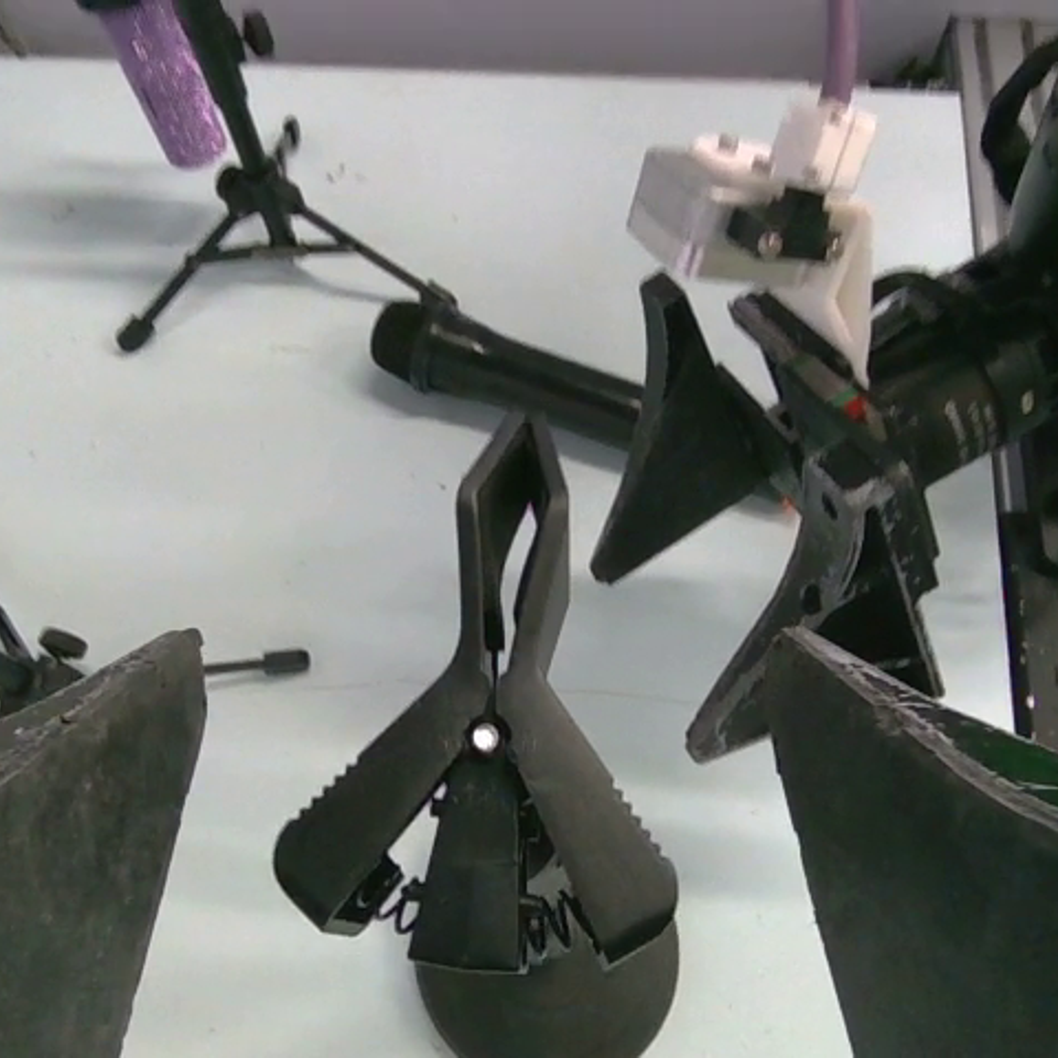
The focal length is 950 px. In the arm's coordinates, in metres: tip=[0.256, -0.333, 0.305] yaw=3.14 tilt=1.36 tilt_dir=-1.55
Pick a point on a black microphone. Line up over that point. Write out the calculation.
Black microphone: pixel (521, 380)
Spot straight below the gripper: (483, 651)
Offset right in the image ≈ -0.008 m (measured parallel to the ground, though from here the point appears right of the landing spot)
Offset up in the image ≈ 0.248 m
Image right, in the arm's axes = (cos(yaw), sin(yaw)) = (cos(3.14), sin(3.14)) = (-1.000, 0.002)
Image up, in the arm's axes = (-sin(yaw), cos(yaw)) = (-0.002, -1.000)
Move = offset right * image right + offset up * image up = -0.008 * (-1.000, 0.002) + 0.248 * (-0.002, -1.000) = (0.008, -0.248) m
Target = tip + move = (0.256, -0.333) + (0.008, -0.248) = (0.264, -0.581) m
Distance to move = sqrt(0.008^2 + (-0.248)^2) = 0.248 m
Lined up already (within 0.02 m)? 0.248 >= 0.02, so no
